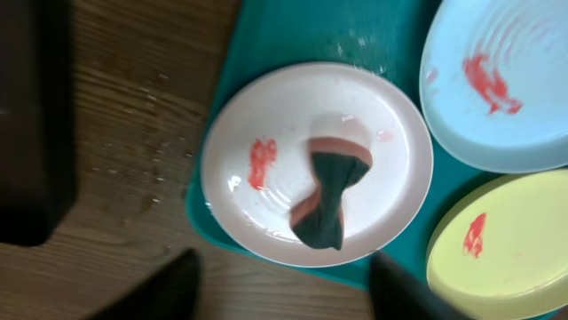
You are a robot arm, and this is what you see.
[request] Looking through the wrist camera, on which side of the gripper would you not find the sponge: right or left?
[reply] left
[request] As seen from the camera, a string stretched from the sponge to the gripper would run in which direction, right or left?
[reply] left
